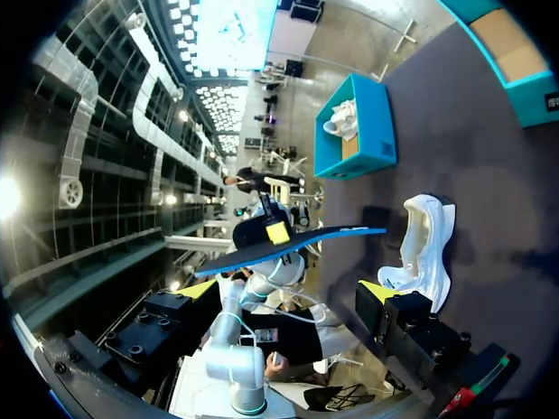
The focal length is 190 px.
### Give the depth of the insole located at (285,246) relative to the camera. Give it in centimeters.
22.2 cm from the camera.

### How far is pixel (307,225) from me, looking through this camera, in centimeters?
375.4 cm, roughly.

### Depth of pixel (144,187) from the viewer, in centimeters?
Depth: 502.6 cm.

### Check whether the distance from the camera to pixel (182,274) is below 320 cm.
no

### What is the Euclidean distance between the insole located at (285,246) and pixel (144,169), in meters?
~6.367 m

